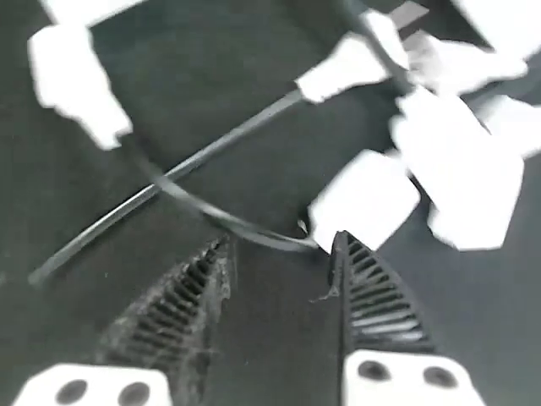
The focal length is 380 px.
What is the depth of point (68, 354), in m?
0.174
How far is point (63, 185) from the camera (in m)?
0.151
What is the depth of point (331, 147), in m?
0.180
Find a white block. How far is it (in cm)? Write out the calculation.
Pixel: (364, 199)
Opposite edges: (321, 247), (404, 164)
Span in pixels = sqrt((404 - 321)^2 + (247 - 164)^2) = 117 px
Real span ≈ 5.5 cm
Distance = focal length * real span / span in pixels = 380 * 5.5 / 117 = 17.9 cm
